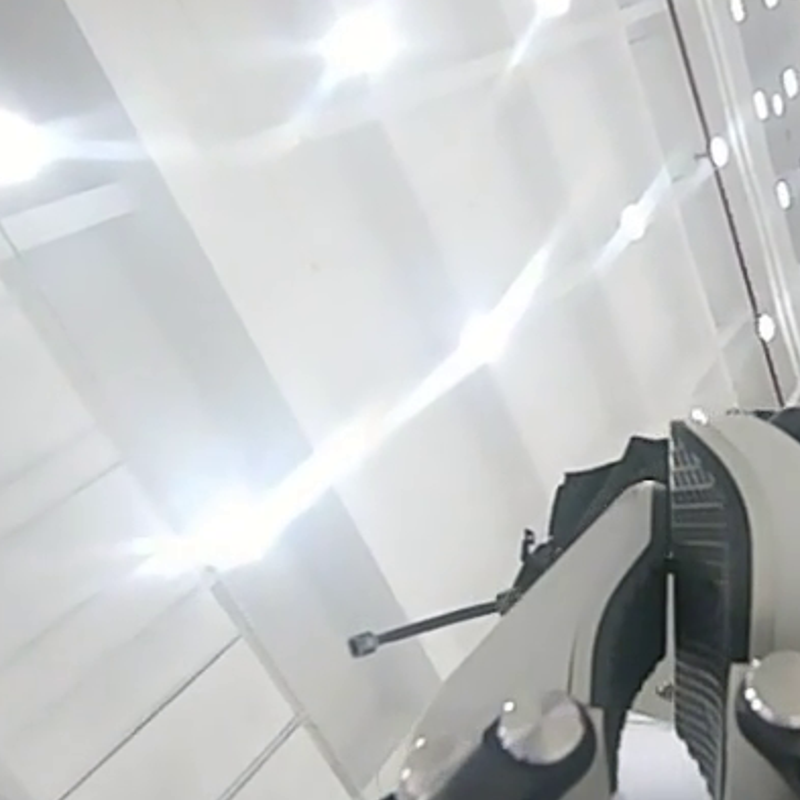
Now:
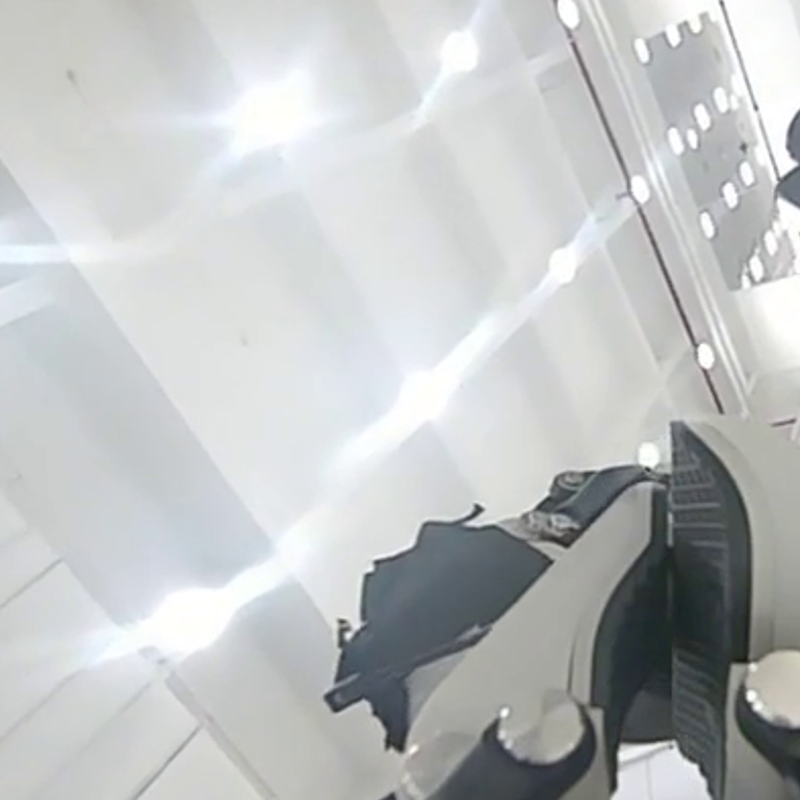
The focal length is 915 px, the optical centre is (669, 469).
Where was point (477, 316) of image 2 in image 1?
[543, 265]
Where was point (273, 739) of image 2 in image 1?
[307, 656]
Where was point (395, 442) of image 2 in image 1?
[452, 381]
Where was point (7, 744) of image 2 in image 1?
[60, 630]
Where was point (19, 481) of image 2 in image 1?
[91, 380]
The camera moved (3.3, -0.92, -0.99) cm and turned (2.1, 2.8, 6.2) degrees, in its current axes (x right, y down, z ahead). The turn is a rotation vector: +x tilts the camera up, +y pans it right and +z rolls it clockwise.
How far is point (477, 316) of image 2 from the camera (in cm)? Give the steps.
In image 1: (543, 265)
Lens distortion: small
Corrected for the turn = (543, 265) rotated by (-2.1, -2.8, -6.2) degrees = (479, 315)
Disparity in x = 479 - 477 = 2 px, too small to triangulate
Depth by eye ≈ 678.2 cm
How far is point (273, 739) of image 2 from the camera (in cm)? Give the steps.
In image 1: (307, 656)
Lens distortion: small
Corrected for the turn = (307, 656) rotated by (-2.1, -2.8, -6.2) degrees = (276, 737)
Disparity in x = 276 - 273 = 3 px, too small to triangulate
Depth by eye ≈ 557.4 cm
